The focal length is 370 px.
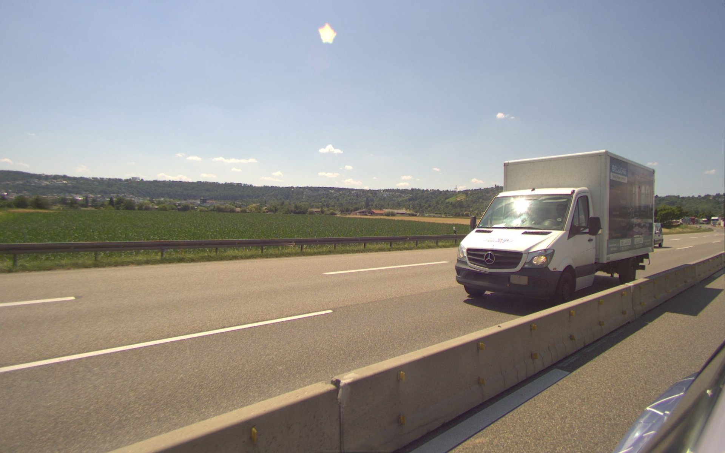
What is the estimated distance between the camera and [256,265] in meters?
12.7

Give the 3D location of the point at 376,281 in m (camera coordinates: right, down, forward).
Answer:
(0.48, 1.44, 9.37)

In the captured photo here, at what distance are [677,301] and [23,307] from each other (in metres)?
12.0

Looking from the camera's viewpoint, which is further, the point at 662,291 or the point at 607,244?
the point at 607,244

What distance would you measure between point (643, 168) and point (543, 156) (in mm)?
2842

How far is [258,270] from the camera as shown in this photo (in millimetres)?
11170

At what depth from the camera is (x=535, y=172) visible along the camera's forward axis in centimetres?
892

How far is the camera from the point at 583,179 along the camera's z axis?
807 centimetres

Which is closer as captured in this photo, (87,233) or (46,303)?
(46,303)

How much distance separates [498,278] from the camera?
6.93 meters

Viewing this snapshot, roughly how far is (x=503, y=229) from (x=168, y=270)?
9291 millimetres

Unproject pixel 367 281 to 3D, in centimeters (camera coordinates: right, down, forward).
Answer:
(25, 143, 949)

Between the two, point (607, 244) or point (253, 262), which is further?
point (253, 262)

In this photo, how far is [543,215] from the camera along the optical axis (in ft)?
28.0

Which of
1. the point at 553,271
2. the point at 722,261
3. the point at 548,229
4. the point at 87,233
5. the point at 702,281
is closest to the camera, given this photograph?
the point at 553,271

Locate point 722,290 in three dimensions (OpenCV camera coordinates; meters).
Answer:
(8.43, 1.51, 8.66)

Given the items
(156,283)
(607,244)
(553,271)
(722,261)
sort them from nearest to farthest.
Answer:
(553,271)
(607,244)
(156,283)
(722,261)

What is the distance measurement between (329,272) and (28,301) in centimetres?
671

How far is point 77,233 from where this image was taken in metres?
34.4

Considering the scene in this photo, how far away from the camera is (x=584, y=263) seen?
289 inches

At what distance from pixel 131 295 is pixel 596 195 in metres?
9.64

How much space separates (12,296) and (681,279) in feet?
45.6

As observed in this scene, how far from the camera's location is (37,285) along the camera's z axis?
27.7ft
